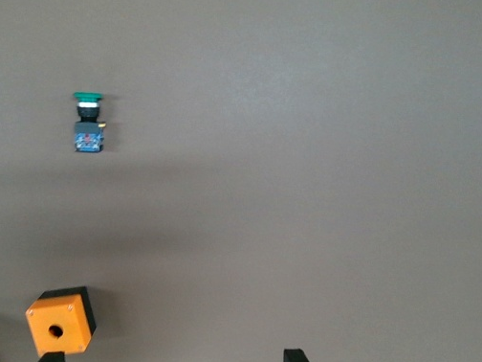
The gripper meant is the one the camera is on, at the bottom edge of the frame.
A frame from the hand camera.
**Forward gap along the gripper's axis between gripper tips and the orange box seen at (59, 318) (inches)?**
about 14.4 in

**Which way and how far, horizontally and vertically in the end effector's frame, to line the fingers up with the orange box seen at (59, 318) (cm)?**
left 19.0 cm, down 12.5 cm

